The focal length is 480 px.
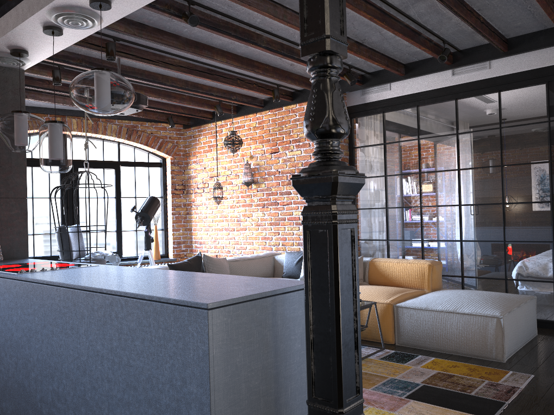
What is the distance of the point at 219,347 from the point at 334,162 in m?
0.74

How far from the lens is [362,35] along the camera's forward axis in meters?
4.33

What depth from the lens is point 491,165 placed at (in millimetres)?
4851

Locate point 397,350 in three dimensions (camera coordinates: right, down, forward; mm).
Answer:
(991, 1172, 3954)

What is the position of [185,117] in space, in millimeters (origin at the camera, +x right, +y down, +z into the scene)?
(-1416, -1394, 7479)

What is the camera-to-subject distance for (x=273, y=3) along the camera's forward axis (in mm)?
3571

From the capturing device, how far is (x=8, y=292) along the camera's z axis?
271cm

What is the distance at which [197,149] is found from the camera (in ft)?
24.6

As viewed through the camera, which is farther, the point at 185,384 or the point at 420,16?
the point at 420,16

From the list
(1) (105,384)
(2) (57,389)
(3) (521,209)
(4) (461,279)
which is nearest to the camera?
(1) (105,384)

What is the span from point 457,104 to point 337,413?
425cm

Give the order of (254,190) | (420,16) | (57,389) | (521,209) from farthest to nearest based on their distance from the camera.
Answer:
1. (254,190)
2. (521,209)
3. (420,16)
4. (57,389)

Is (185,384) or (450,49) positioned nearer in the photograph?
(185,384)

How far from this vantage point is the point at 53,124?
3112 millimetres

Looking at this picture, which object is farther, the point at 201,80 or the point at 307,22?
the point at 201,80

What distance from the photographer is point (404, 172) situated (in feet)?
17.9

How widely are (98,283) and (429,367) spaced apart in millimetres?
2419

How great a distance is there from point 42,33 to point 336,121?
2.57 m

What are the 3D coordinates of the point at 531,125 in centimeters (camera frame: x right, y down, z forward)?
(243, -78, 461)

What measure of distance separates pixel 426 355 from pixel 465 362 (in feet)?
1.00

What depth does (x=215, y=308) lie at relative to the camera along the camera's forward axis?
164 cm

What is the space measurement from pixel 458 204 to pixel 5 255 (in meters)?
4.28

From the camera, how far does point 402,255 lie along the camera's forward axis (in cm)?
548
